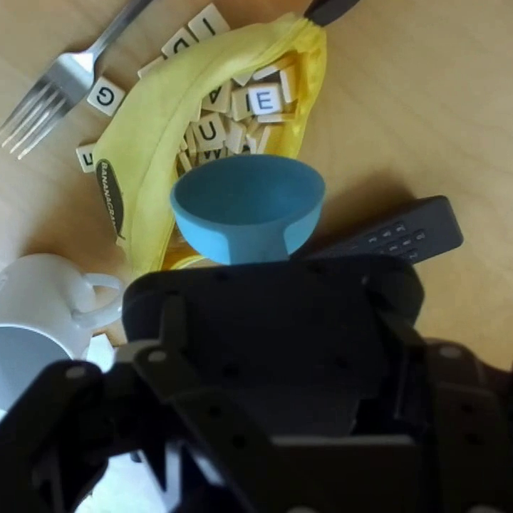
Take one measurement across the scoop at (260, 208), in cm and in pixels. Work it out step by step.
True size ~ 5.9 cm
Edge pixels: (174, 214), (322, 204)
Size in pixels = sqrt((322 - 174)**2 + (214 - 204)**2) = 148 px
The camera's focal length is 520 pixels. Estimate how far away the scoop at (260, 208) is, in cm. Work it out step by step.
Depth = focal length * true size / size in pixels = 520 * 5.9 / 148 = 20.7 cm
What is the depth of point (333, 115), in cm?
34.3
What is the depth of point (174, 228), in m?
0.360
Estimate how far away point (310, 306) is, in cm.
15.3
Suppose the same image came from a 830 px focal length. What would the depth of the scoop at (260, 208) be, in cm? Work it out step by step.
Depth = focal length * true size / size in pixels = 830 * 5.9 / 148 = 33.1 cm
